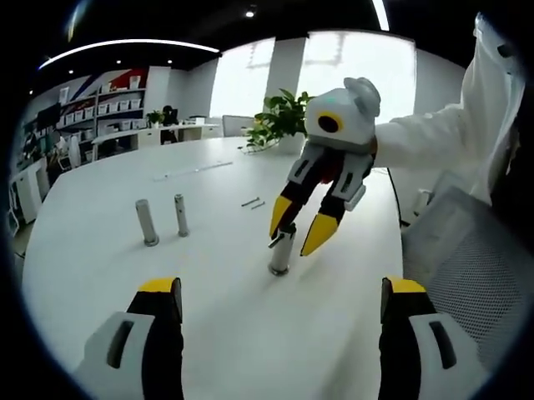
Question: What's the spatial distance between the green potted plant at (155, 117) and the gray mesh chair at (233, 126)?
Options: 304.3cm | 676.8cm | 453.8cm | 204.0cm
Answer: 204.0cm

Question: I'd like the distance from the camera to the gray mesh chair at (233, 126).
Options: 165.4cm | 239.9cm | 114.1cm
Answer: 165.4cm

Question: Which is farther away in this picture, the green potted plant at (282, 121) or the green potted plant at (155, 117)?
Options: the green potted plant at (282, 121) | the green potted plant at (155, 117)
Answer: the green potted plant at (155, 117)

